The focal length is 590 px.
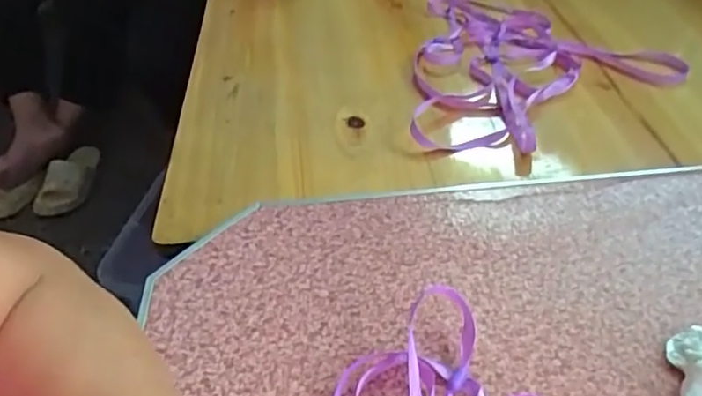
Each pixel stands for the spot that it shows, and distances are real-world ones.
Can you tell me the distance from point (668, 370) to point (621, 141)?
0.289 metres

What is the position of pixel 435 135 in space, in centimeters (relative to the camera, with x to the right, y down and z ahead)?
(8.3, -6.0, 56.6)

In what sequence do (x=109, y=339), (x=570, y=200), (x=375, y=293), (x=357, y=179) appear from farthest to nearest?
(x=357, y=179)
(x=570, y=200)
(x=375, y=293)
(x=109, y=339)

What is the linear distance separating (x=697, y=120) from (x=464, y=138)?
0.766 ft

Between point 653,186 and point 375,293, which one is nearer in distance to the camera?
point 375,293

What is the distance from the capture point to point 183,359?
1.201ft

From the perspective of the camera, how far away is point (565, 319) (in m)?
0.367

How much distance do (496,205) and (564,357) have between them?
13.7cm

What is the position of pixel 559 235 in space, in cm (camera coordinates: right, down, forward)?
(15.5, 2.8, 42.3)

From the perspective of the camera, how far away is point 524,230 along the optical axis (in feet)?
1.409

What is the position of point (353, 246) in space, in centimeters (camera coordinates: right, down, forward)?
(0.3, 3.5, 43.0)

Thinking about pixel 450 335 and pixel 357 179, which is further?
pixel 357 179

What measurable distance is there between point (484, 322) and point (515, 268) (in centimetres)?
5.3

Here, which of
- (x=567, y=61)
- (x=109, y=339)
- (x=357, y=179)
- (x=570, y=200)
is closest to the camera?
(x=109, y=339)

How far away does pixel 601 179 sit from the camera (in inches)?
18.16

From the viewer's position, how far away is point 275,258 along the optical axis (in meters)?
0.425

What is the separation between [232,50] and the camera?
724mm

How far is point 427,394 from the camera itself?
1.090 feet

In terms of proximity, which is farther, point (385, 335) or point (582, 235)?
point (582, 235)

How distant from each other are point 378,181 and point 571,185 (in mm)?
175

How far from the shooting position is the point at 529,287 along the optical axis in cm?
39.0

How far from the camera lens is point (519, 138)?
1.779 ft

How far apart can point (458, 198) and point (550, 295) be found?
0.113 m
